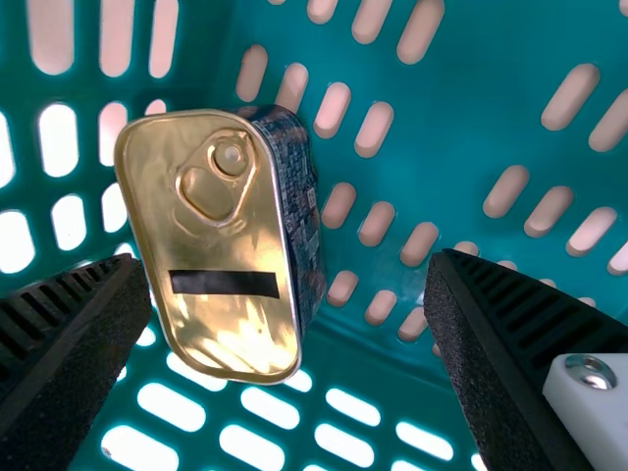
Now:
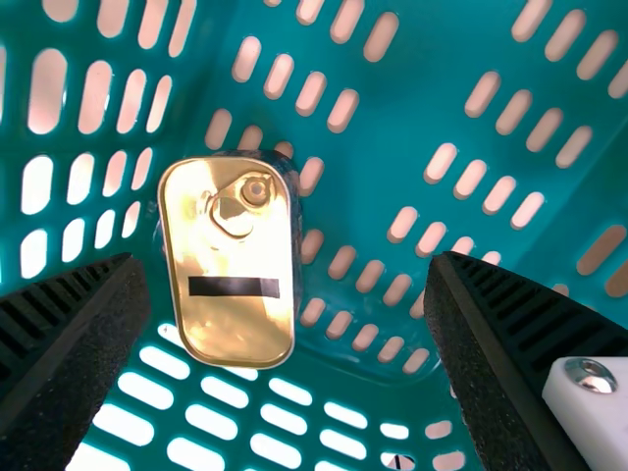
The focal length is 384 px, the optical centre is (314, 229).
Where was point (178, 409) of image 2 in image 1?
[211, 431]
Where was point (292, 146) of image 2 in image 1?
[349, 89]
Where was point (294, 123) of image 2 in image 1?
[351, 55]
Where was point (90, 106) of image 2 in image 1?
[48, 29]
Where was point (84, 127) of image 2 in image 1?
[46, 62]
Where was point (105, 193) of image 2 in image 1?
[103, 161]
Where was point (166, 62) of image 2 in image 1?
out of view
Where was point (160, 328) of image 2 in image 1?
hidden
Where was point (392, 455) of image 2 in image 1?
out of view
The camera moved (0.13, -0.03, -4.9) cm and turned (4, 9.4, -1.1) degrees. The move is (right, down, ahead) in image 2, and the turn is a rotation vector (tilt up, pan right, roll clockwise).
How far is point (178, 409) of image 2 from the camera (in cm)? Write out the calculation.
Same point in image 1: (211, 431)
Lens distortion: small
Corrected for the turn = (211, 431) rotated by (-4, -9.4, 1.1) degrees = (129, 478)
Disparity in y = 478 - 409 = 69 px
Pixels from centre = 478 - 229 = 249 px
Depth = (focal length * move down - pixels from centre * move ahead) / disparity = (384 * (-0.03) - 249 * (-4.9)) / 69 = (-11.52 - (-1220.1)) / 69 = 1208.58 / 69 = 17.5 cm
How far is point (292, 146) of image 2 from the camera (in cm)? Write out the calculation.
Same point in image 1: (349, 89)
Lens distortion: small
Corrected for the turn = (349, 89) rotated by (-4, -9.4, 1.1) degrees = (288, 119)
Disparity in y = 119 - 146 = -27 px
Pixels from centre = 119 - 229 = -110 px
Depth = (focal length * move down - pixels from centre * move ahead) / disparity = (384 * (-0.03) - (-110) * (-4.9)) / (-27) = (-11.52 - 539) / (-27) = -550.52 / (-27) = 20.4 cm
